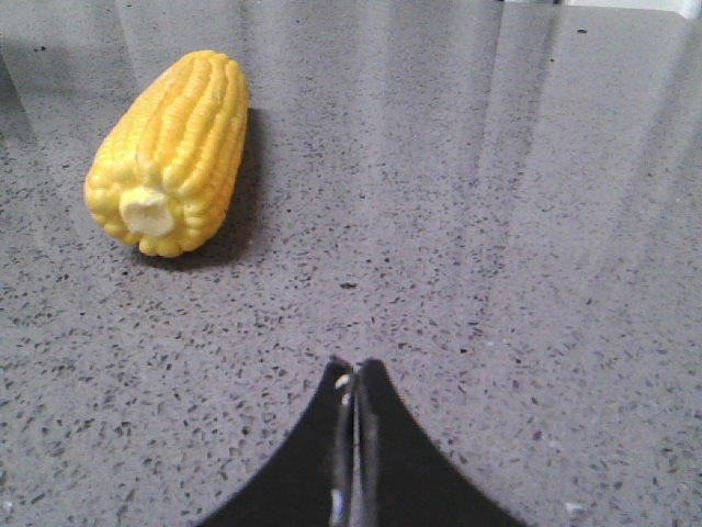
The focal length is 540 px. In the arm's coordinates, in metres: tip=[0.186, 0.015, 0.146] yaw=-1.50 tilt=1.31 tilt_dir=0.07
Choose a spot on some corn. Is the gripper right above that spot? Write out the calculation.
Corn: pixel (170, 148)
Going straight down, the gripper lands at: (357, 496)
Offset right in the picture: about -0.065 m
Offset up in the picture: about 0.103 m
Picture right, in the arm's axes = (cos(yaw), sin(yaw)) = (cos(-1.50), sin(-1.50)) = (0.071, -0.997)
Picture up, in the arm's axes = (-sin(yaw), cos(yaw)) = (0.997, 0.071)
Move = offset right * picture right + offset up * picture up = -0.065 * (0.071, -0.997) + 0.103 * (0.997, 0.071) = (0.098, 0.072) m
Target = tip + move = (0.186, 0.015) + (0.098, 0.072) = (0.284, 0.087) m
Distance to move = sqrt(0.098^2 + 0.072^2) = 0.122 m
Lined up (within 0.02 m)? 0.122 >= 0.02, so no
